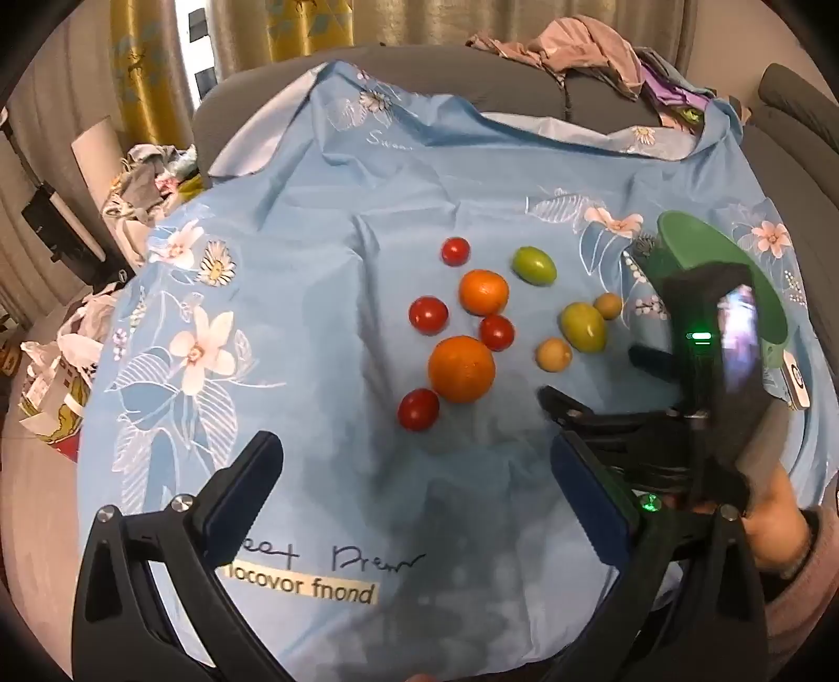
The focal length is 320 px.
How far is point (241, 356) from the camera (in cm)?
24.3
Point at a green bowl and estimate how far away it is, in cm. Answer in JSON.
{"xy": [688, 242], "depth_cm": 28.8}
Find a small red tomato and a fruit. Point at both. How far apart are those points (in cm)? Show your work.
Small red tomato: at (418, 411), depth ≈ 20.2 cm
Fruit: at (461, 365), depth ≈ 20.5 cm
Difference across the image ≈ 4.0 cm
Depth difference = 20.5 − 20.2 = 0.3 cm
Total distance = √(difference across the image² + depth difference²) = √(4.0² + 0.3²) = 4.0 cm
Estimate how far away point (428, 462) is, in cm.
19.5
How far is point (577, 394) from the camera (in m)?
0.224
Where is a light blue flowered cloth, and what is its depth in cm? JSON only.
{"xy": [394, 555], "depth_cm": 14.3}
